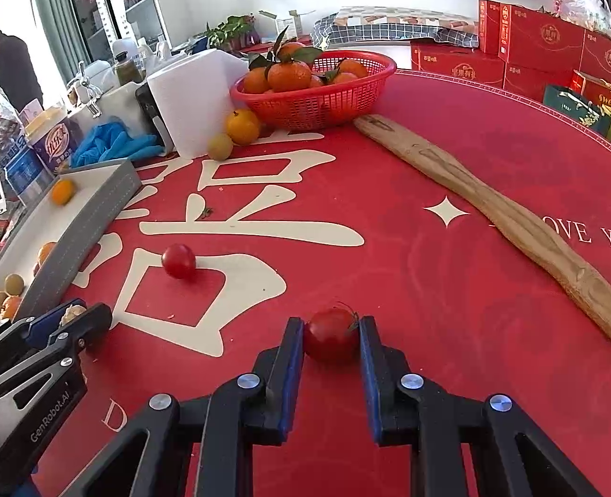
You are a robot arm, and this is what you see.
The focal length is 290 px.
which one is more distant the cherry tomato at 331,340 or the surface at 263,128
the surface at 263,128
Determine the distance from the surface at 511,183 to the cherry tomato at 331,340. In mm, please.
175 millimetres
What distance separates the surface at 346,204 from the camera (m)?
0.187 metres
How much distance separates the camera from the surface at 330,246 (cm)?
16.6 centimetres
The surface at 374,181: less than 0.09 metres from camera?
no
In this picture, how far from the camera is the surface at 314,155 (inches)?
9.2 inches
